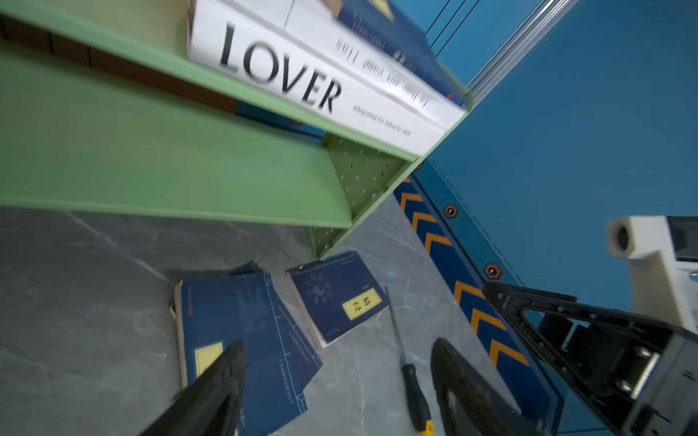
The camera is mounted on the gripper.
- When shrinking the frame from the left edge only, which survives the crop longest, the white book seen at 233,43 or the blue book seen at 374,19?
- the blue book
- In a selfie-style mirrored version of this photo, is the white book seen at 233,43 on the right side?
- yes
